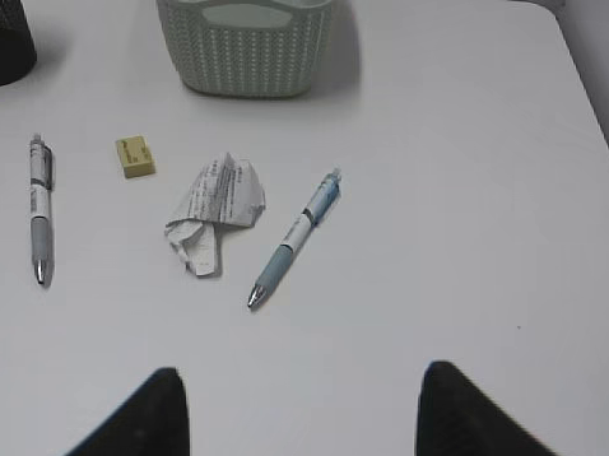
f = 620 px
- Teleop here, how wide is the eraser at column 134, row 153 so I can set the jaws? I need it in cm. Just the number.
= 2.2
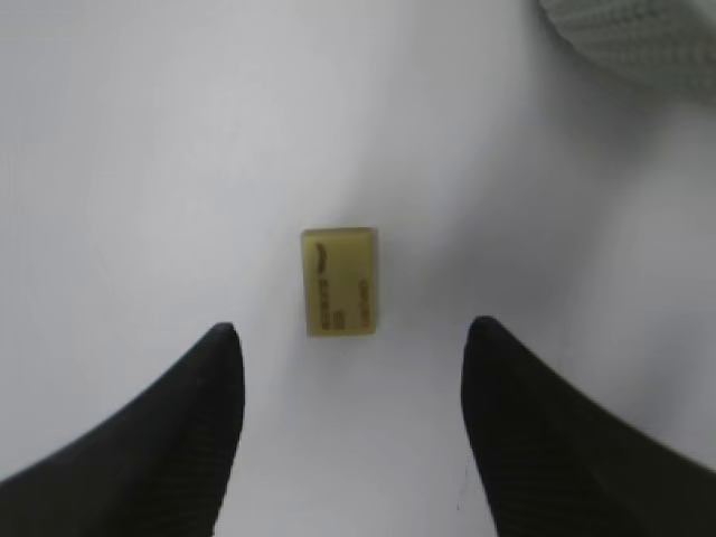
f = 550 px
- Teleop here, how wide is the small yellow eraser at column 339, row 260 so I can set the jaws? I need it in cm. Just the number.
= 2.0
